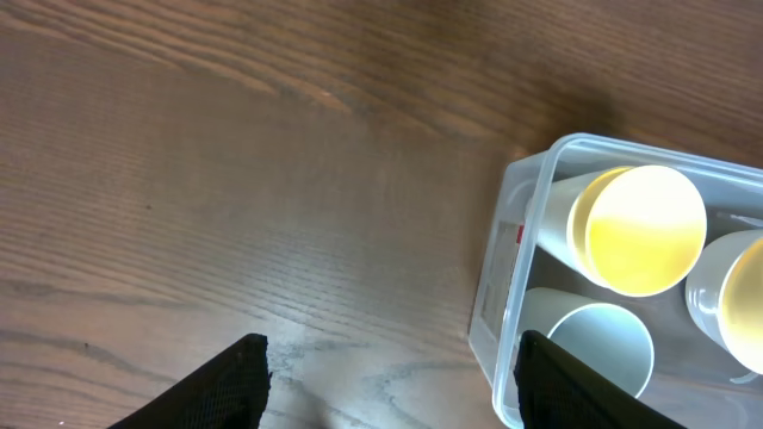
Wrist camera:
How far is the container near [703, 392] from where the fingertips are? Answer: My estimate: 16.3 inches.
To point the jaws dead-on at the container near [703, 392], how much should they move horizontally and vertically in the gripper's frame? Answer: The gripper should go 11.6 inches to the right and 9.1 inches down.
